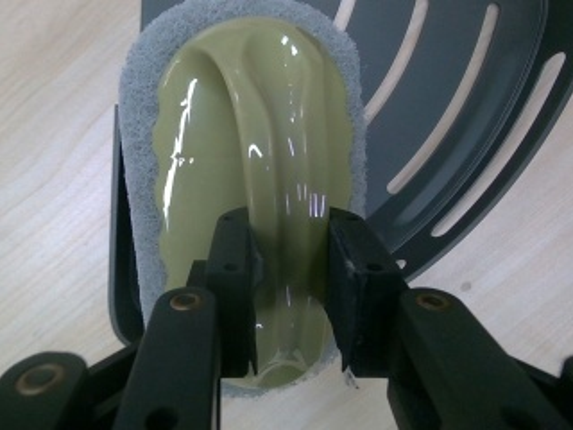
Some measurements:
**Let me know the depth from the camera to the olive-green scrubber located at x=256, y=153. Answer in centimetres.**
9.0

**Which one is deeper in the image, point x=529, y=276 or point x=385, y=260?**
point x=529, y=276

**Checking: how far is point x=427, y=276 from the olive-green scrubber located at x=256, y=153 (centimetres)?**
19.0

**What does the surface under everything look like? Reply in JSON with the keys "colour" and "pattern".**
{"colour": "pale beige", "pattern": "light wood grain"}

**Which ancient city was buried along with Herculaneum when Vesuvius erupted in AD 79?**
Pompeii

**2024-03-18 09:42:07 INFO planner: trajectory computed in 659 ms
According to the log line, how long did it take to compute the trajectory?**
Computing the trajectory took 659 ms.

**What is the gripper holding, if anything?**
The handle of a scrubber

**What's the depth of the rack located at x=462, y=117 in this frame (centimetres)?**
23.4

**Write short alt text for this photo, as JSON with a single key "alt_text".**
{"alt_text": "A black gripper closed around the shiny green handle of a scrubber, with a dark slotted plastic piece behind it"}

